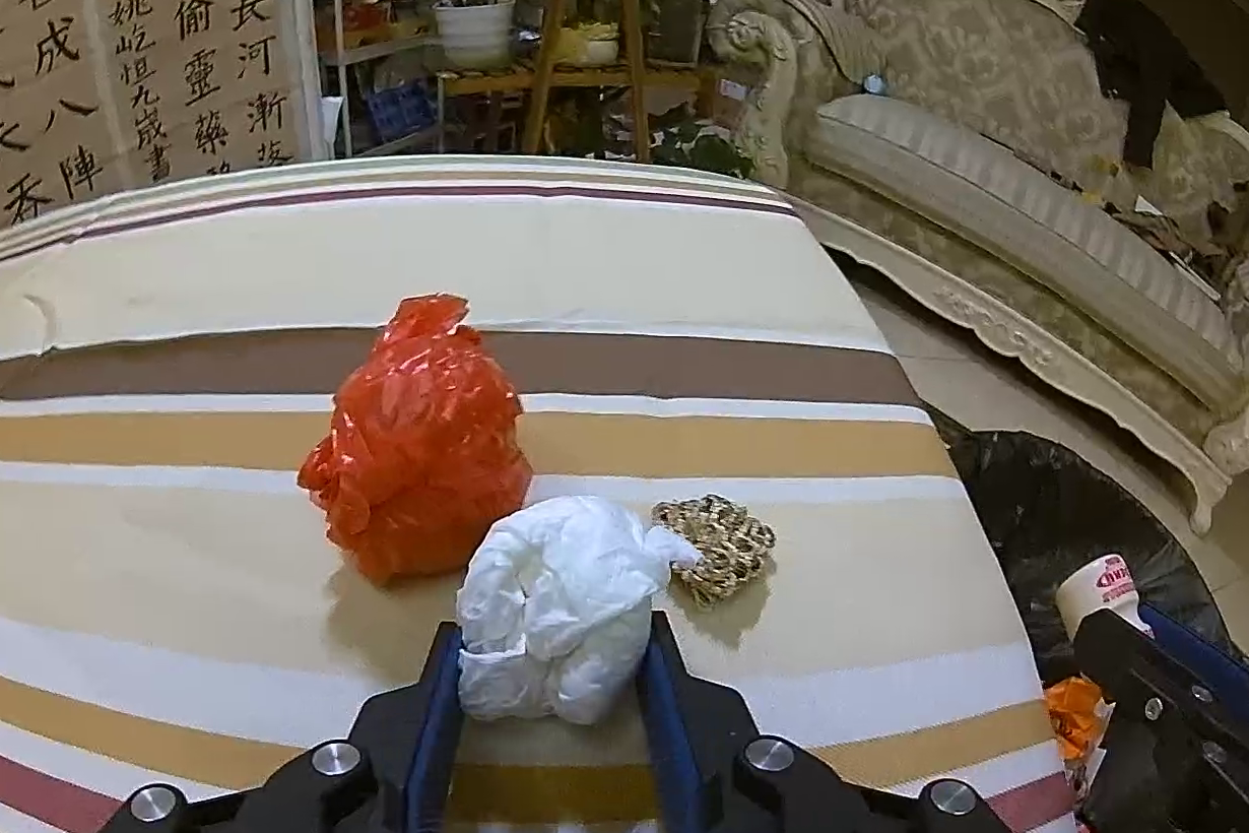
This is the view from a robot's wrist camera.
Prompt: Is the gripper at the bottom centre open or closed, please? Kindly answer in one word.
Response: Open

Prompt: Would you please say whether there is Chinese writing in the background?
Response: Yes, there is.

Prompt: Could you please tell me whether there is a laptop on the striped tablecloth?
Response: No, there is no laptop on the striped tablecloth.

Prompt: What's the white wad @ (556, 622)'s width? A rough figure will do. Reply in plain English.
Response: Looks like 0.03m.

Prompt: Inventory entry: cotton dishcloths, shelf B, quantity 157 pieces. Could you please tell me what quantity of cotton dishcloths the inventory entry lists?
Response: The entry lists 157 pieces.

